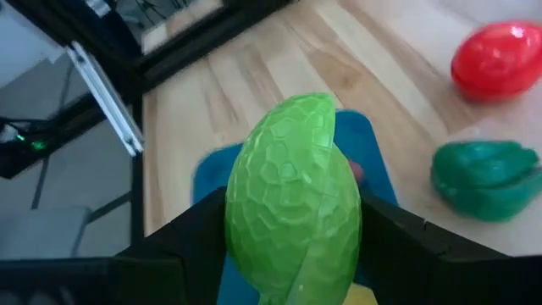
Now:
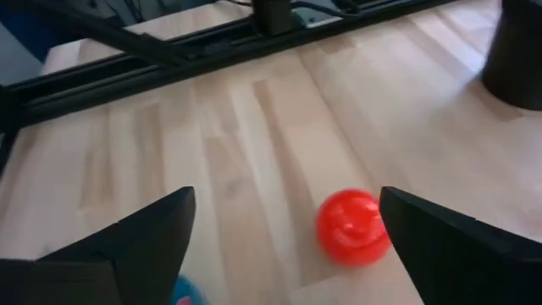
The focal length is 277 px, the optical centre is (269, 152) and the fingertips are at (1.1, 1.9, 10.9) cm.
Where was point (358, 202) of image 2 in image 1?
[501, 32]
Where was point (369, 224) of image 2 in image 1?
[519, 49]
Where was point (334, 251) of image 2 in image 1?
[482, 85]
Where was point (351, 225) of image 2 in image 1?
[497, 55]
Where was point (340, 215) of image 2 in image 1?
[481, 51]
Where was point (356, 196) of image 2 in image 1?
[496, 28]
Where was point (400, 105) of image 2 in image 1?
out of view
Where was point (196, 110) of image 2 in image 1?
[290, 35]
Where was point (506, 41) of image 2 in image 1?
out of view
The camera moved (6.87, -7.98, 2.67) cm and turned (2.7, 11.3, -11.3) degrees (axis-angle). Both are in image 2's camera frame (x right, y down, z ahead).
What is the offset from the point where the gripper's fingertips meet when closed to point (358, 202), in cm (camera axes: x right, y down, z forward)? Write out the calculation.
Same point in image 1: (501, 32)
Lens distortion: small
With the camera's turn undone = (501, 32) rotated by (-2.7, -11.3, 11.3) degrees = (432, 97)
Disparity in y = 97 − 202 = -105 px
Pixels from centre = 97 − 152 = -55 px
Depth = (focal length × move down − pixels from centre × move ahead) / disparity = (277 × (-7.98) − (-55) × 2.67) / (-105) = (-2210.46 − (-146.85)) / (-105) = -2063.61 / (-105) = 19.7 cm
Right of the camera = (x − centre x) × depth / focal length = (358 − 269) × 19.7 / 277 = 6.3 cm
Down from the camera = (y − centre y) × depth / focal length = (202 − 152) × 19.7 / 277 = 3.6 cm
Offset = (right, down, depth) − fingertips = (6.3, 3.6, 19.7) − (1.1, 1.9, 10.9) = (5.2, 1.7, 8.8) cm
Would closing now pinch that exact spot? no
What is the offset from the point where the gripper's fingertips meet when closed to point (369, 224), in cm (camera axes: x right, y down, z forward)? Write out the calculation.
Same point in image 1: (519, 49)
Lens distortion: small
With the camera's turn undone = (519, 49) rotated by (-2.7, -11.3, 11.3) degrees = (443, 115)
Disparity in y = 115 − 224 = -109 px
Pixels from centre = 115 − 152 = -37 px
Depth = (focal length × move down − pixels from centre × move ahead) / disparity = (277 × (-7.98) − (-37) × 2.67) / (-109) = (-2210.46 − (-98.79)) / (-109) = -2111.67 / (-109) = 19.4 cm
Right of the camera = (x − centre x) × depth / focal length = (369 − 269) × 19.4 / 277 = 7.0 cm
Down from the camera = (y − centre y) × depth / focal length = (224 − 152) × 19.4 / 277 = 5.0 cm
Offset = (right, down, depth) − fingertips = (7.0, 5.0, 19.4) − (1.1, 1.9, 10.9) = (5.9, 3.1, 8.5) cm
Would closing now pinch that exact spot? no
